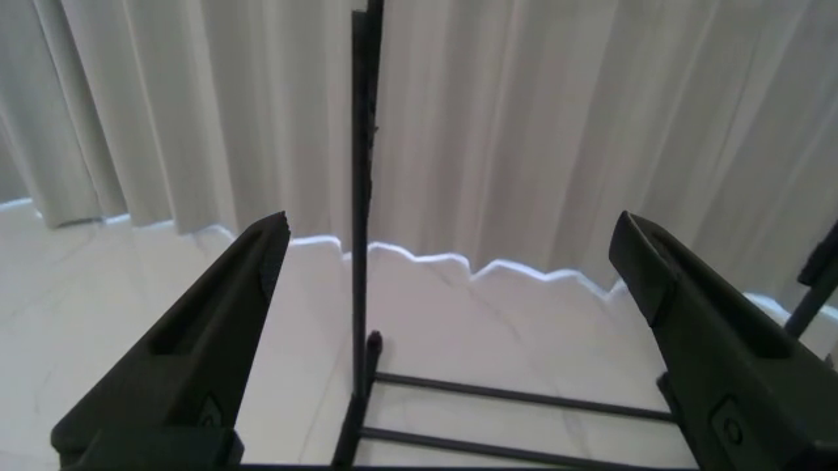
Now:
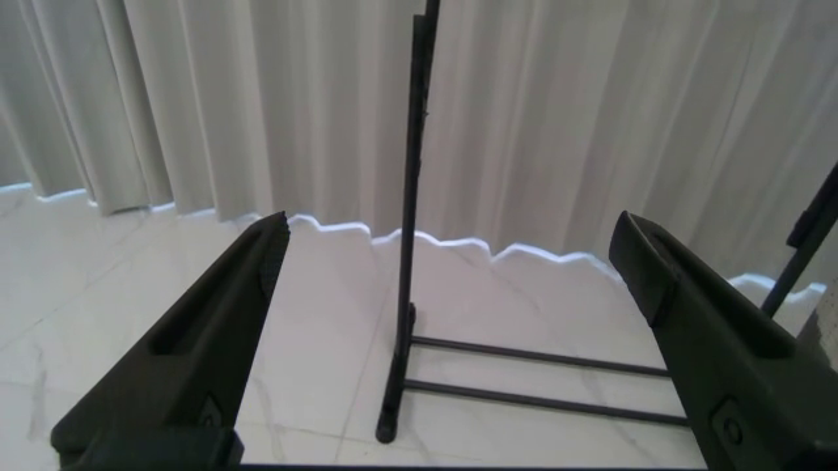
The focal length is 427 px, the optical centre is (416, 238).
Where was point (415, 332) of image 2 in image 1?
[379, 367]
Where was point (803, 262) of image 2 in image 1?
[818, 301]
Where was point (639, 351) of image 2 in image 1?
[629, 389]
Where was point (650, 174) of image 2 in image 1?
[643, 188]
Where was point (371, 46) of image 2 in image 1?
[335, 45]
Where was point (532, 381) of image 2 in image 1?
[507, 425]
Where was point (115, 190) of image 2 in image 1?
[62, 200]
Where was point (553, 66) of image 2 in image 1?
[536, 68]
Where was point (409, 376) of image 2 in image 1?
[367, 421]
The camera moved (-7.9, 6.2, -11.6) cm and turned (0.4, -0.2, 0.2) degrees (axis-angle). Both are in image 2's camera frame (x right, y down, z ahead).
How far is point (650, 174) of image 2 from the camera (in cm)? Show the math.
In image 1: (643, 188)
Lens distortion: small
Without the rotation = (643, 188) rotated by (-0.4, 0.2, -0.2) degrees = (645, 190)
Shift in y = 190 − 174 = 16 px
Pixels from centre = 190 − 238 = -48 px
Depth = (focal length × move down − pixels from centre × move ahead) / shift = (427 × 6.2 − (-48) × (-11.6)) / 16 = (2647.4 − 556.8) / 16 = 2090.6 / 16 = 130.7 cm
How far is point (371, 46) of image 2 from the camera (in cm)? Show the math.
In image 1: (335, 45)
Lens distortion: small
Without the rotation = (335, 45) rotated by (-0.4, 0.2, -0.2) degrees = (336, 49)
Shift in x = 336 − 371 = -35 px
Pixels from centre = 336 − 416 = -80 px
Depth = (focal length × move right − pixels from centre × move ahead) / shift = (427 × (-7.9) − (-80) × (-11.6)) / (-35) = (-3373.3 − 928) / (-35) = -4301.3 / (-35) = 122.9 cm
